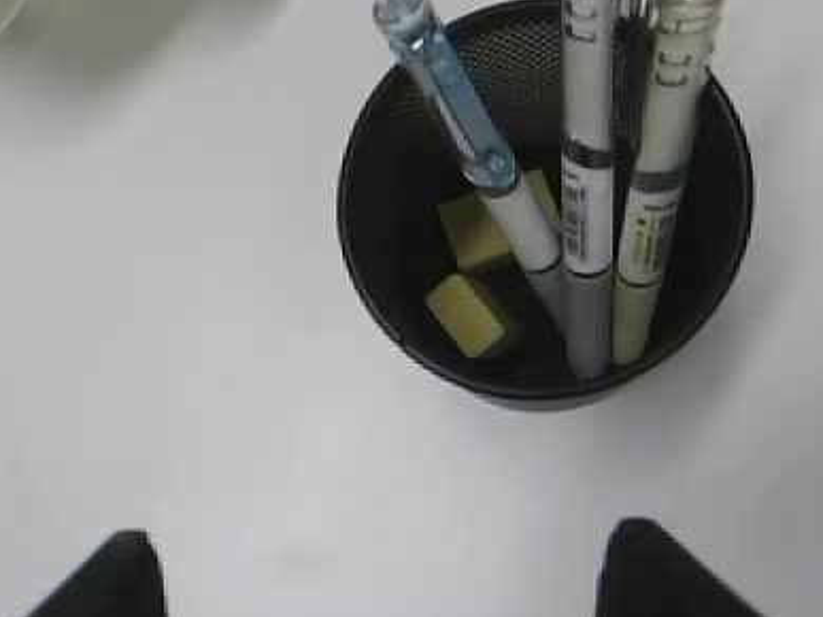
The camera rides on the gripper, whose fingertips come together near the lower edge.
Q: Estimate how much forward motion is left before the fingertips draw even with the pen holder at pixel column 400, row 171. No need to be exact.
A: 14 cm
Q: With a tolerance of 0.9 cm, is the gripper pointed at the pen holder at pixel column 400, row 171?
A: no
